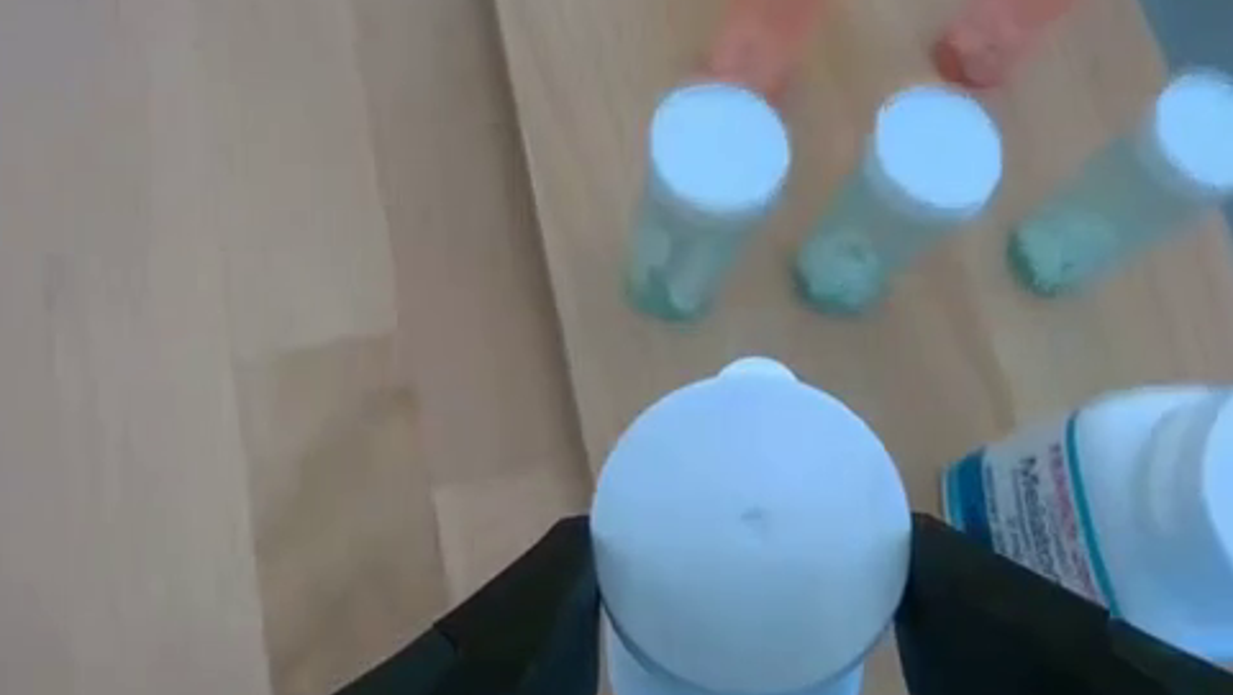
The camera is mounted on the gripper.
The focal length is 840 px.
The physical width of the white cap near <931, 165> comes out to 2.6 centimeters.
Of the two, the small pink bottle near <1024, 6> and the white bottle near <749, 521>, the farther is the small pink bottle.
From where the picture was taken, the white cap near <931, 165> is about 15.7 centimeters away.
